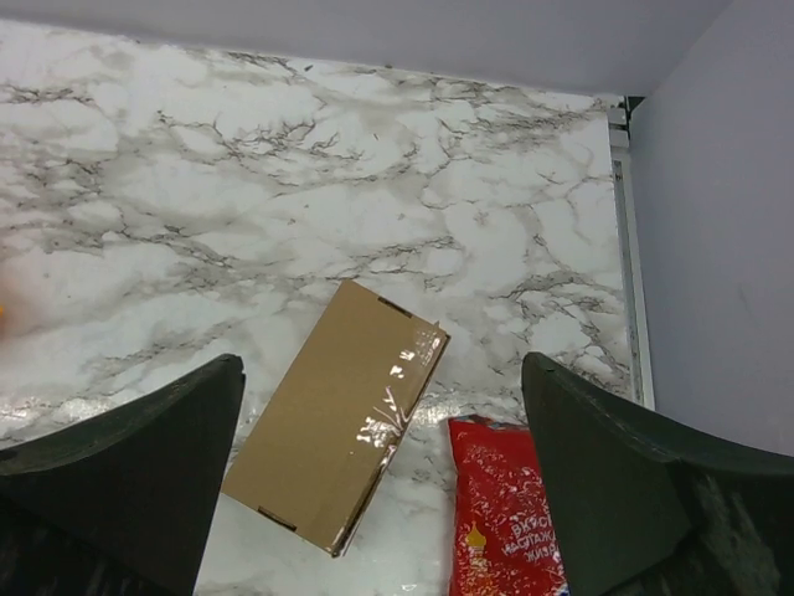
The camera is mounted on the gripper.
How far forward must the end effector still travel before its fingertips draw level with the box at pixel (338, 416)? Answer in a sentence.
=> Depth-wise, along the approach, the box at pixel (338, 416) lies in front of the fingers by 3.4 in.
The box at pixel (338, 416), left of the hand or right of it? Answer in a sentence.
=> Measured against the claw, the box at pixel (338, 416) lies left.
